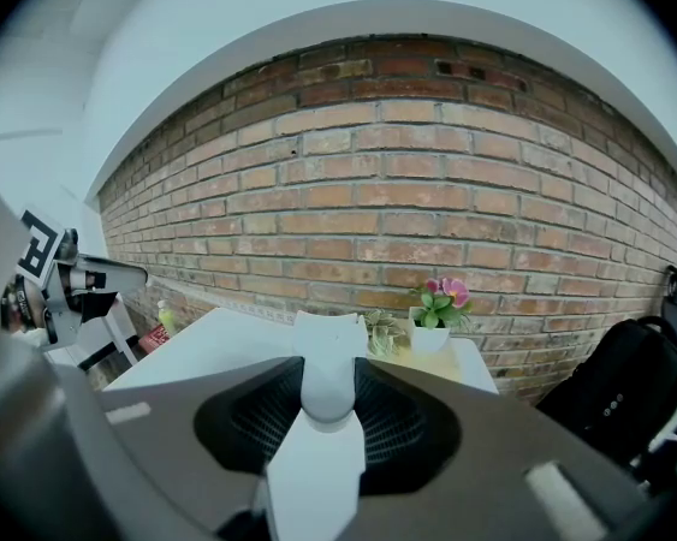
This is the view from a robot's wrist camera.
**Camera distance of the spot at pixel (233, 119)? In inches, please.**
14.1 inches.

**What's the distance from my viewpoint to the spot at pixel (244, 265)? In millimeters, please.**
492 millimeters.

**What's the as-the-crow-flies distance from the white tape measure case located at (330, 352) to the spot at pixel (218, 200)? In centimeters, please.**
54.5 centimeters.

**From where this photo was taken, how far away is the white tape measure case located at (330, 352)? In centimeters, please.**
10.4 centimeters.

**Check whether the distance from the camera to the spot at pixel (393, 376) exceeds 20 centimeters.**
No.

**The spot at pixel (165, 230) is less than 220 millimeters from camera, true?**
No.

